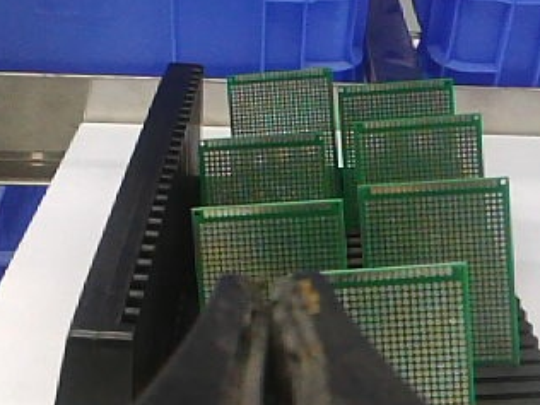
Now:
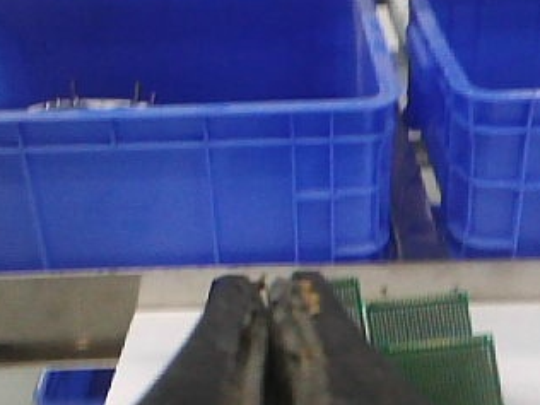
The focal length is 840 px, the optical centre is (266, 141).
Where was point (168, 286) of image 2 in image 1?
[118, 95]
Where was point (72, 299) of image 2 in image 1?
[13, 103]
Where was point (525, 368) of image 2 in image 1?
hidden
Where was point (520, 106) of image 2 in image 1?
out of view
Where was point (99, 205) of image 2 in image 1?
out of view
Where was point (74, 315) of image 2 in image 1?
[14, 121]
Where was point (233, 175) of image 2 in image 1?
out of view
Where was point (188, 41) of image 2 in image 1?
out of view
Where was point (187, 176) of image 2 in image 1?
out of view
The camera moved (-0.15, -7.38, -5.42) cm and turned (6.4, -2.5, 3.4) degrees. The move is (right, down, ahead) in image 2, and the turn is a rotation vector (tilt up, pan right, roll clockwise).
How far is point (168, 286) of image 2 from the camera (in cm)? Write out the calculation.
In image 1: (118, 95)
Lens distortion: small
Without the rotation = (118, 95) rotated by (-6.4, 2.5, -3.4) degrees = (156, 197)
Disparity in y = 197 − 286 = -89 px
Pixels from centre = 197 − 141 = 56 px
Depth = (focal length × move down − pixels from centre × move ahead) / disparity = (840 × (-7.38) − 56 × (-5.42)) / (-89) = (-6199.2 − (-303.52)) / (-89) = -5895.68 / (-89) = 66.2 cm
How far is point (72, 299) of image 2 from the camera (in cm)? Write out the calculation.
In image 1: (13, 103)
Lens distortion: small
Without the rotation = (13, 103) rotated by (-6.4, 2.5, -3.4) degrees = (53, 211)
Disparity in y = 211 − 299 = -88 px
Pixels from centre = 211 − 141 = 70 px
Depth = (focal length × move down − pixels from centre × move ahead) / disparity = (840 × (-7.38) − 70 × (-5.42)) / (-88) = (-6199.2 − (-379.4)) / (-88) = -5819.8 / (-88) = 66.1 cm
